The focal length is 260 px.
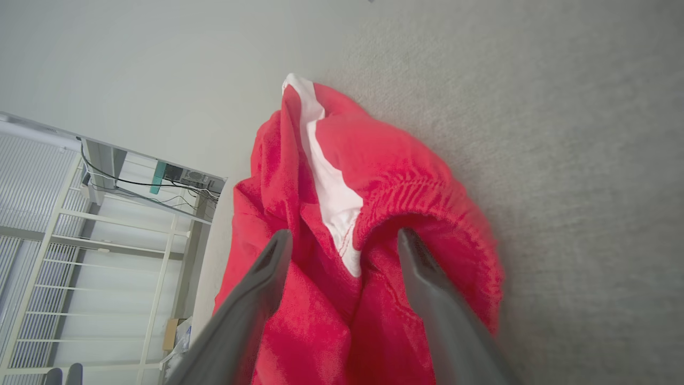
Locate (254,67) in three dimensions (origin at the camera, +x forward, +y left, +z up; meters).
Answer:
(0.649, 0.216, 0.304)

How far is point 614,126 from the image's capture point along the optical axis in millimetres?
76

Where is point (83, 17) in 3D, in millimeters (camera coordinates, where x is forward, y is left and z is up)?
(510, 533, 356)

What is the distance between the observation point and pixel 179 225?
6.237 ft

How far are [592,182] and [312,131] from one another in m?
0.148

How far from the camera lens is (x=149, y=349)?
1754mm

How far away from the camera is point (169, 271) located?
1.858m

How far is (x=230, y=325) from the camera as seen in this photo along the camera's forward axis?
2.51 inches

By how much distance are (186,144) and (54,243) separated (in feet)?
4.840

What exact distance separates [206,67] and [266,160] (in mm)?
603

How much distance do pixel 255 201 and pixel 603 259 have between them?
17.8 cm

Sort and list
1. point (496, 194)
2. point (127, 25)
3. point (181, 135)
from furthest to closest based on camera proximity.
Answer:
point (181, 135) → point (127, 25) → point (496, 194)

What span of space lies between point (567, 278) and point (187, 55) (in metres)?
0.761

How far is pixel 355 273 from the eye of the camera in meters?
0.120

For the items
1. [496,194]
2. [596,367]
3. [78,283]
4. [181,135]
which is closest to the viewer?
[596,367]

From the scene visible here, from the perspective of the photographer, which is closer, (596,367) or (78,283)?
(596,367)

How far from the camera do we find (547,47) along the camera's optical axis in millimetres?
100

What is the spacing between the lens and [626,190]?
70mm

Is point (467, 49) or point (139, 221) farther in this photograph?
point (139, 221)

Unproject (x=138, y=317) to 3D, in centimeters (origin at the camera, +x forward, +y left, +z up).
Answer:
(175.5, 139.4, -86.6)

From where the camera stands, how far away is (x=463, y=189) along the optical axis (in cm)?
10.7

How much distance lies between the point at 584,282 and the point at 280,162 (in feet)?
0.514

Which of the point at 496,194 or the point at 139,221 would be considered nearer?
the point at 496,194
